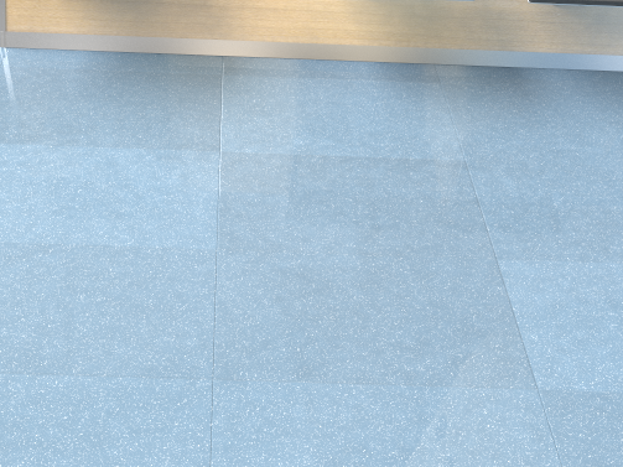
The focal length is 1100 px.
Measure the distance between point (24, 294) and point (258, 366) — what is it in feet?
2.02

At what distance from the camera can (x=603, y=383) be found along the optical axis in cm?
257

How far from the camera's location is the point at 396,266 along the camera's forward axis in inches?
113

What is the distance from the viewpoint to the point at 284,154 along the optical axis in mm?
3281

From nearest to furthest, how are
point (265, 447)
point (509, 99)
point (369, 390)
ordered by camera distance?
point (265, 447), point (369, 390), point (509, 99)

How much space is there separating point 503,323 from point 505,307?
6 centimetres

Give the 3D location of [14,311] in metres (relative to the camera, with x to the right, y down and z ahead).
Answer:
(-0.71, 0.19, 2.60)

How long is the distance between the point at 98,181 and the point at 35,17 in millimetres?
916

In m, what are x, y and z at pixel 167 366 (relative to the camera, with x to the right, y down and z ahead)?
(-0.33, 0.30, 2.49)

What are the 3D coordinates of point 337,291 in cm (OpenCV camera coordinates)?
(6, 15, 277)

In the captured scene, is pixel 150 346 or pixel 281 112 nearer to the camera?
pixel 150 346

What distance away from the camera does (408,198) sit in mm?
3137

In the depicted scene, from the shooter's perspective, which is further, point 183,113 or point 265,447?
point 183,113

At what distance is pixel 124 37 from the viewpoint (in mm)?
3736

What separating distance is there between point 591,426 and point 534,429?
13cm

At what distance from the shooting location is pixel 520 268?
2909mm

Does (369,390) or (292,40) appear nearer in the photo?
(369,390)

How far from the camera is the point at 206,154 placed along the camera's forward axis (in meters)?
3.25

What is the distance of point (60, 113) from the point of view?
11.1ft

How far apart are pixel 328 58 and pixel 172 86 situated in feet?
1.89

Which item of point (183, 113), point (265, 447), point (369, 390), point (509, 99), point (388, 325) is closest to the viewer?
point (265, 447)

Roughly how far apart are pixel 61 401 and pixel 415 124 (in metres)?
1.59

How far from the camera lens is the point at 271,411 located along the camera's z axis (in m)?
2.40
